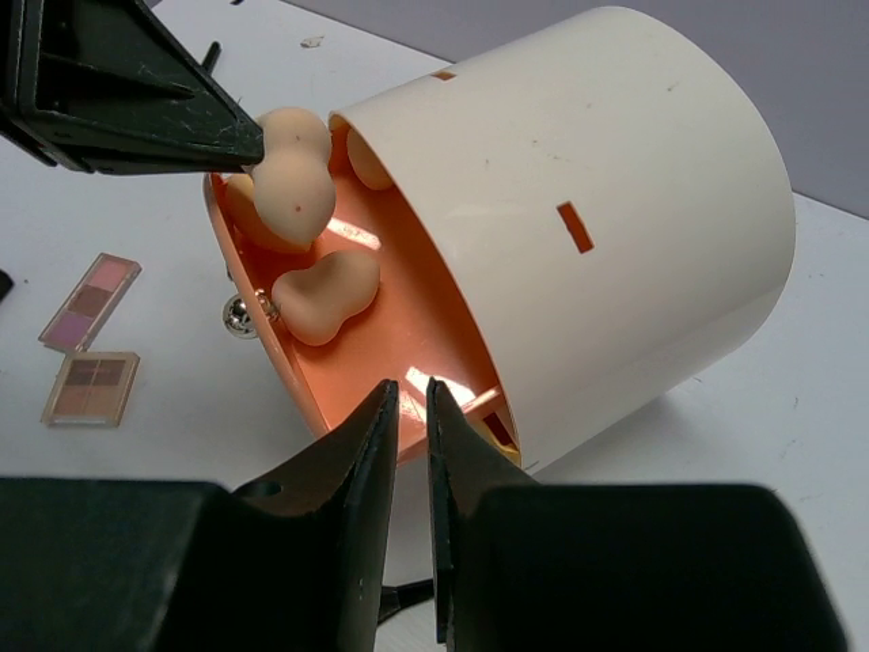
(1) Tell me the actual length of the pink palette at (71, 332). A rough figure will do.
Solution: approx. 11 cm
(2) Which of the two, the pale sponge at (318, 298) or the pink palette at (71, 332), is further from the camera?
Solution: the pink palette
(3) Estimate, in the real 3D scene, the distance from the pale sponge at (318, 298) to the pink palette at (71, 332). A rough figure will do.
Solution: approx. 39 cm
